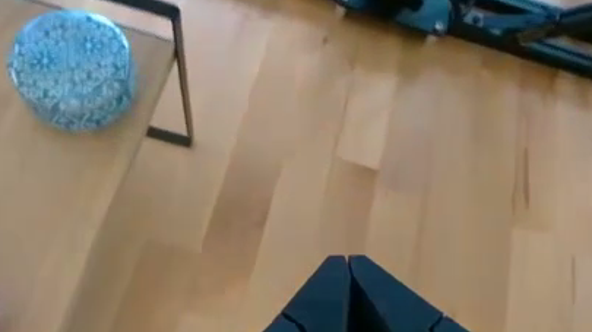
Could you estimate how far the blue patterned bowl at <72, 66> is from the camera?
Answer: Roughly 242mm from the viewpoint.
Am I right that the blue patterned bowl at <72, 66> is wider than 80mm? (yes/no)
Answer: no
